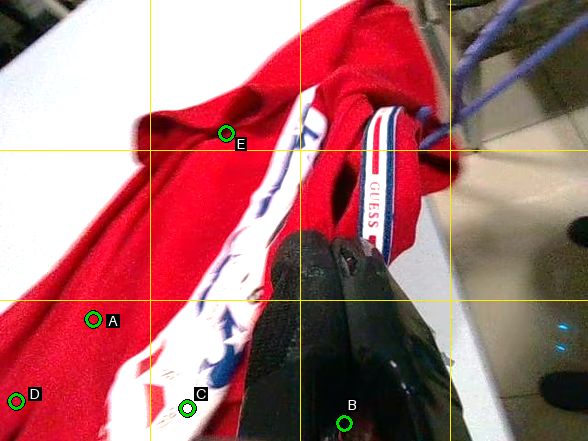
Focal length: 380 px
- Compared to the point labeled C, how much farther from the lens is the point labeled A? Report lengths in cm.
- 7.8 cm
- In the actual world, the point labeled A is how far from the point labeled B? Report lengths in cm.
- 23.0 cm
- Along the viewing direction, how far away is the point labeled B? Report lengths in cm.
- 6.1 cm
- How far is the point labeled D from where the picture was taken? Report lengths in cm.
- 24.7 cm
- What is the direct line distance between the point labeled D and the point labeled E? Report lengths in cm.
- 22.6 cm
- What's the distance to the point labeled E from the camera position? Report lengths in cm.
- 24.8 cm
